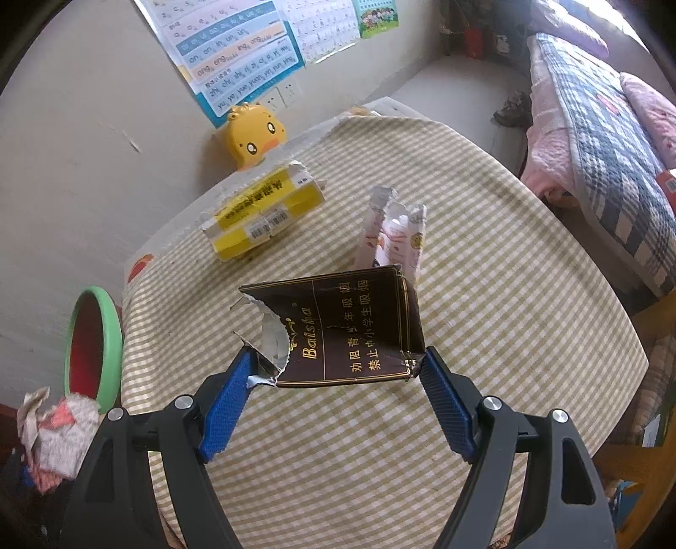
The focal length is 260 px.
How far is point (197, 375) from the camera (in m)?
0.222
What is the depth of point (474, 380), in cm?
17.0
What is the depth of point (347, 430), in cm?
17.7
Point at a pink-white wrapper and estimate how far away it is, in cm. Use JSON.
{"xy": [392, 232], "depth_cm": 20.8}
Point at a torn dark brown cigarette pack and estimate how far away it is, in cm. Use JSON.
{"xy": [350, 333], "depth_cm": 10.9}
